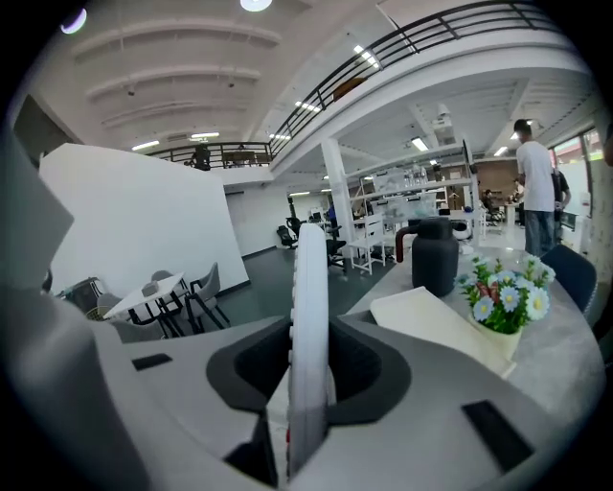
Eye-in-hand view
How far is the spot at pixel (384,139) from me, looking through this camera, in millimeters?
About 2876 millimeters.
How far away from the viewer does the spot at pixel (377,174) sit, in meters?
About 1.984 meters.
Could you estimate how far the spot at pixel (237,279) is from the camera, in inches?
About 95.7 inches.
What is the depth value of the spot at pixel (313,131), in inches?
About 96.1 inches.
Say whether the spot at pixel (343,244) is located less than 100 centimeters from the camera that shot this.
No.
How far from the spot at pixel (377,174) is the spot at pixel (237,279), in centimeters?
About 295.8 centimeters.
